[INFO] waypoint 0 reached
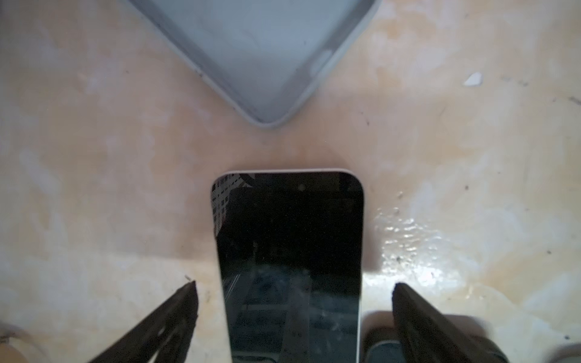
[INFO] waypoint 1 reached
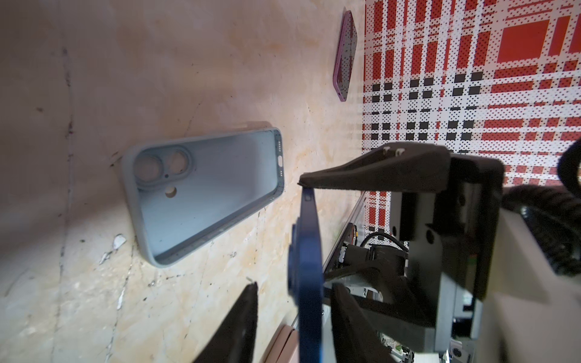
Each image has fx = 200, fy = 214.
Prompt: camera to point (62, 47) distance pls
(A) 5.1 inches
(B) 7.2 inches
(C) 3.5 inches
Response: C

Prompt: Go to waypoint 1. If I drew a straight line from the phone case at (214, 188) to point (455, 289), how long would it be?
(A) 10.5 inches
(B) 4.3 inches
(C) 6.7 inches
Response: C

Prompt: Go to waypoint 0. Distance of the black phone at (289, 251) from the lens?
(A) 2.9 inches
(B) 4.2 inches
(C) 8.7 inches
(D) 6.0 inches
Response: B

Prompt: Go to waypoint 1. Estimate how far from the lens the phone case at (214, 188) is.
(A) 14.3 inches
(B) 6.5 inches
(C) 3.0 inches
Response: B

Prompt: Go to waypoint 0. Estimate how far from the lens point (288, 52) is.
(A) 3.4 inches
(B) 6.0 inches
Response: A

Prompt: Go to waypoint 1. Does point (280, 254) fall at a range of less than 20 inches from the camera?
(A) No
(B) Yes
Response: B

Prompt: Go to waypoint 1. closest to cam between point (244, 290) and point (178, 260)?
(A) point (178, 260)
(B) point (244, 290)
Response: B

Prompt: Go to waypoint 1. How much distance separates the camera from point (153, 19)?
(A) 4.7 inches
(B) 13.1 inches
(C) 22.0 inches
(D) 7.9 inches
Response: A

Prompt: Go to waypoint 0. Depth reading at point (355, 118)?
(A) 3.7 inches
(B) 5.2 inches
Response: A

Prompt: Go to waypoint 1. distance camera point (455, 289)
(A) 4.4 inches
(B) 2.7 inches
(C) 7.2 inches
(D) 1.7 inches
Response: A

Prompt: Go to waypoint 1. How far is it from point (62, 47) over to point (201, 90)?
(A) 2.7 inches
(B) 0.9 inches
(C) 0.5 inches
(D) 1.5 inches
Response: A

